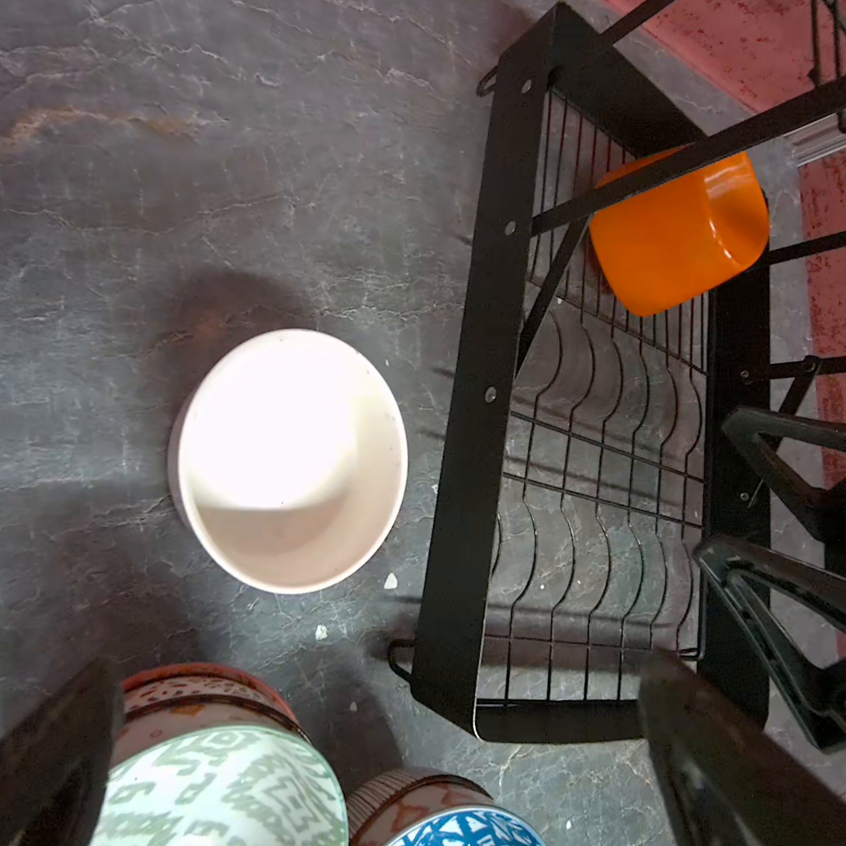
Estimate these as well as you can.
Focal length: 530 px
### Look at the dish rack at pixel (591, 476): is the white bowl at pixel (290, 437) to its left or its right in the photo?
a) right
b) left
b

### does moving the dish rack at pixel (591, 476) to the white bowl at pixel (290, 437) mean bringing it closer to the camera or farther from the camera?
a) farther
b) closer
b

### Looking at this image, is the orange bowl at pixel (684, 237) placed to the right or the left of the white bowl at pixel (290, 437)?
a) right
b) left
a

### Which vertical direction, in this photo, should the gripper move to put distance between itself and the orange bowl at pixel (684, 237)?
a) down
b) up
a

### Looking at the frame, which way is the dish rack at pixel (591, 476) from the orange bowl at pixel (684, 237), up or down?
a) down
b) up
a

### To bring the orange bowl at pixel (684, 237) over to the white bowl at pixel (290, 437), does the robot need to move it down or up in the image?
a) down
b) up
a

